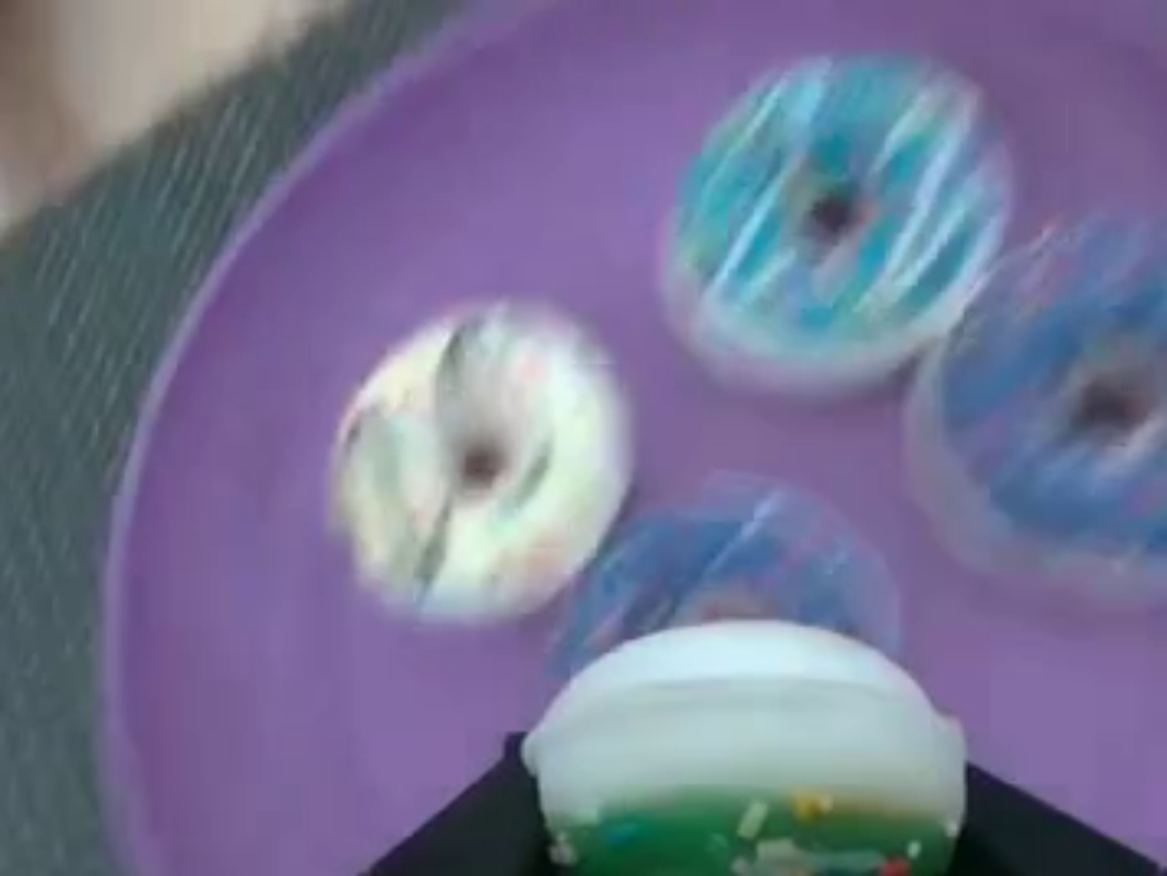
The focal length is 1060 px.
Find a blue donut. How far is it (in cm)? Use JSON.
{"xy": [844, 191], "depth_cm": 15.1}
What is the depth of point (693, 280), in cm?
15.8
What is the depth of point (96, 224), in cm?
21.6
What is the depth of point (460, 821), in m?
0.084
